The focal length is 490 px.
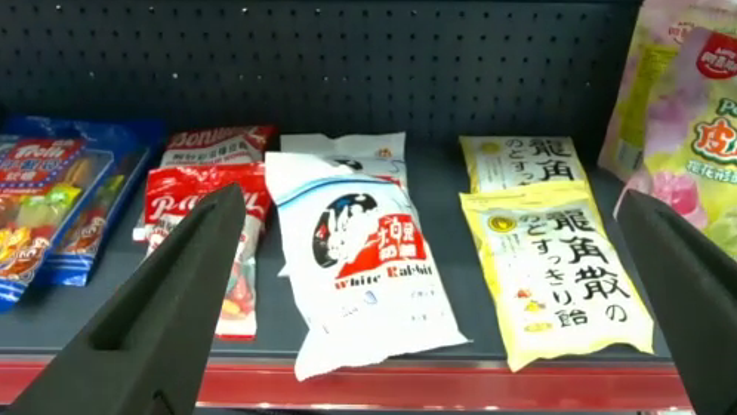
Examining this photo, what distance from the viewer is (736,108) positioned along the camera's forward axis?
316 millimetres

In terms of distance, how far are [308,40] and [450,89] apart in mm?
139

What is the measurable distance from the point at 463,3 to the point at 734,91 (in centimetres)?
21.4

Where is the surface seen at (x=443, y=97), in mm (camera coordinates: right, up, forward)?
(73, 106, 475)

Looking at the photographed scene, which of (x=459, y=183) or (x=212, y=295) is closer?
(x=212, y=295)

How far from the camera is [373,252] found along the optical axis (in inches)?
13.82

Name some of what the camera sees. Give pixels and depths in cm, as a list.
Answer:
- bagged sweets [355,246]: 35.8 cm

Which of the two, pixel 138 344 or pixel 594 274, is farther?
pixel 594 274

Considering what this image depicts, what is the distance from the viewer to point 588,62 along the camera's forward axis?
17.25 inches

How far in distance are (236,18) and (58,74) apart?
0.641 feet

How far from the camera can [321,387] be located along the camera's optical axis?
343 mm

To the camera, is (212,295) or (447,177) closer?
(212,295)

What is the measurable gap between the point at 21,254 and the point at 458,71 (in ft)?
1.27

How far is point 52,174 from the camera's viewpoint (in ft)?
1.46

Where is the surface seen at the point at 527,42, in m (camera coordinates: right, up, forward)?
(0.141, 0.146, 0.431)

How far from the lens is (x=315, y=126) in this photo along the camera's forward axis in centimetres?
50.9

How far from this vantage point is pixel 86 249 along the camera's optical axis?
406 mm

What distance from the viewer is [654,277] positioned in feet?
0.35
